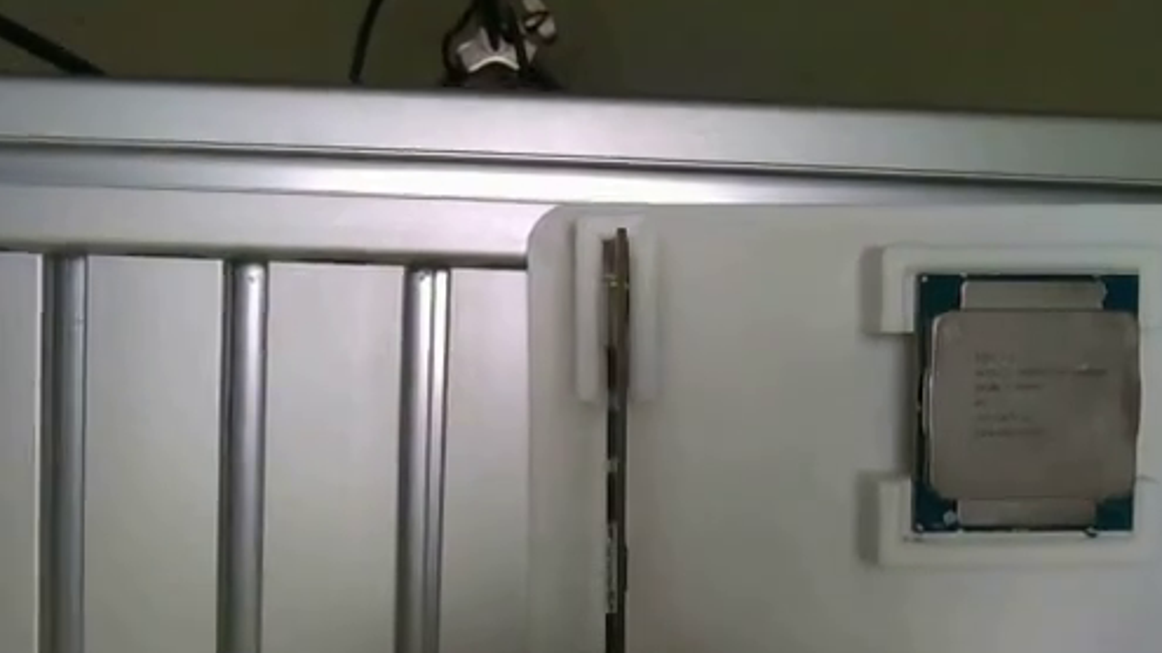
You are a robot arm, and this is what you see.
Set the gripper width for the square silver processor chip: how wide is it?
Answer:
42 mm
